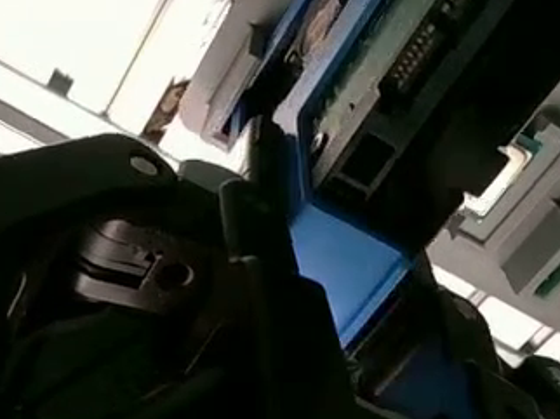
Compute the depth of the disk @ (517, 18) in camera coordinates. (in mm) 115 millimetres
How far is the point at (484, 16) from me, looking through this camera (mm)? 117 millimetres
Depth estimate for the point at (500, 124), please. (in mm) 122 millimetres
How far is the point at (380, 369) from where the picture was taken (mm)? 128 millimetres
In this picture, how far from the camera is the point at (503, 120) (mm)? 122 millimetres
